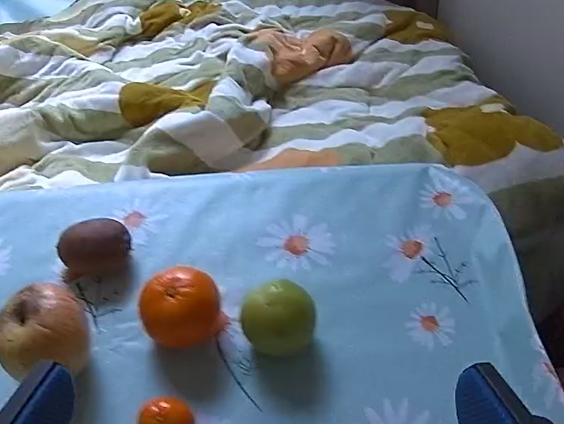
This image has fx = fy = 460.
Listing them right to left as the camera sees them, which should I name first, the green apple at (279,317) or the kiwi at (94,243)?
A) the green apple
B) the kiwi

A

Setting something down next to the green apple at (279,317) but not between the kiwi at (94,243) and the green apple at (279,317), which side of the green apple at (279,317) should it go, right or left?
A) left
B) right

B

If a printer prints this photo starting from its top edge, which of the kiwi at (94,243) or the small mandarin at (167,420) gets printed first?
A) the small mandarin
B) the kiwi

B

Someone faces the lens and wants the brownish apple at (42,331). Starting from the small mandarin at (167,420), which way should they reach, their left or right?
A) right
B) left

A

If this photo were mirrored left-to-right, would the brownish apple at (42,331) appear on the right or left of the small mandarin at (167,420)?
A) right
B) left

A

